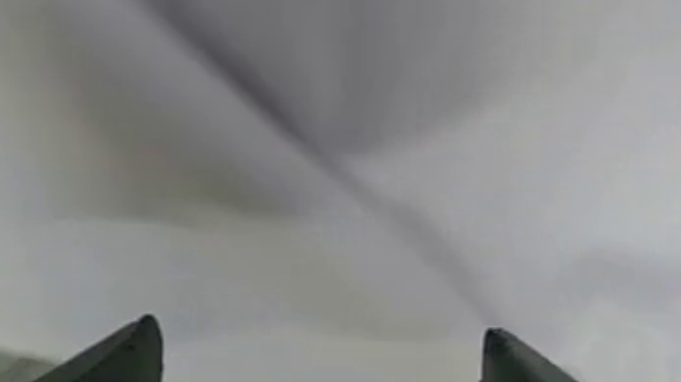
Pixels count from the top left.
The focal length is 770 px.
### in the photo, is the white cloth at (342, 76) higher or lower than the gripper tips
higher

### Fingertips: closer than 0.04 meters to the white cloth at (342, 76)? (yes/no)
no

